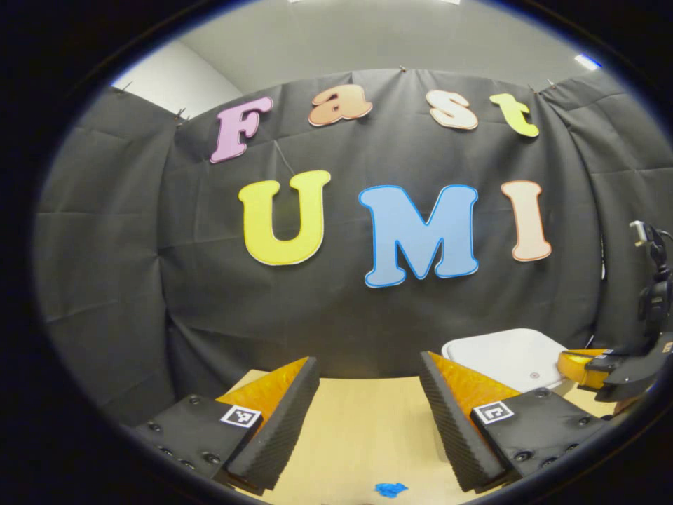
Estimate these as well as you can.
Question: Quick one: depth of pixel column 496, row 155?
Answer: That's 40.9 cm.

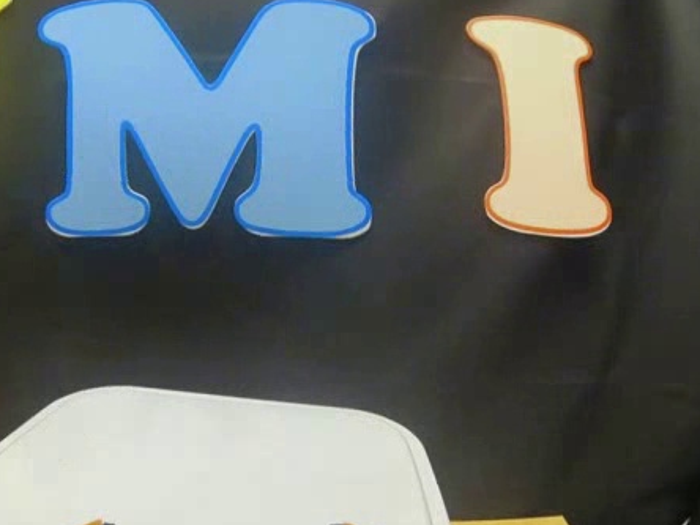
Question: Quick one: depth of pixel column 424, row 221?
Answer: That's 50.8 cm.

